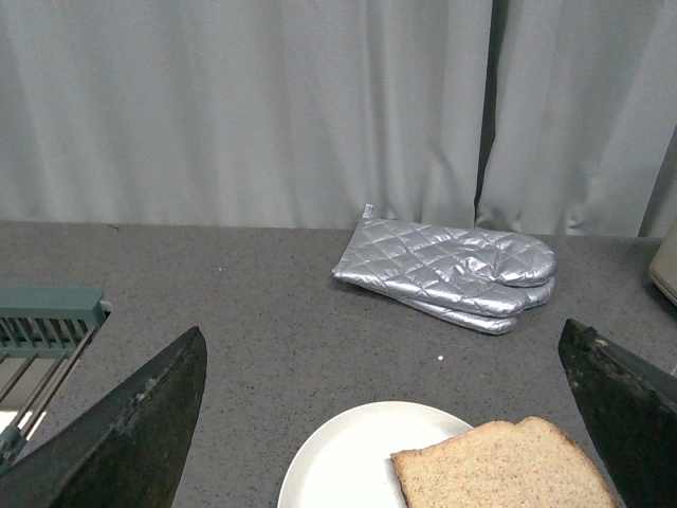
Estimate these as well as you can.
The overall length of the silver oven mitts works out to 0.256 metres.
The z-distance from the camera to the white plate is 0.353 metres.
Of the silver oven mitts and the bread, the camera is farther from the silver oven mitts.
